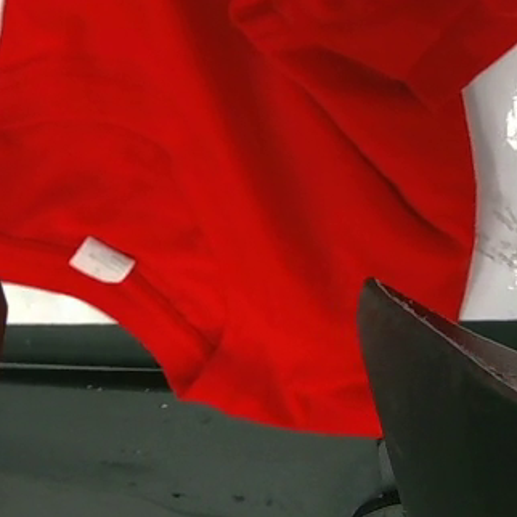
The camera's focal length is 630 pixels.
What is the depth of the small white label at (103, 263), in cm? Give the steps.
True size ≈ 2.5 cm
Edge pixels: (77, 250), (125, 275)
Size in pixels = √((125 − 77)² + (275 − 250)²) = 54 px
Depth = focal length × true size / size in pixels = 630 × 2.5 / 54 = 29.2 cm
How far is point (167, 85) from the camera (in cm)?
25.7
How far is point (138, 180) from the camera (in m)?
0.281
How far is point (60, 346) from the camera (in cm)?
34.2
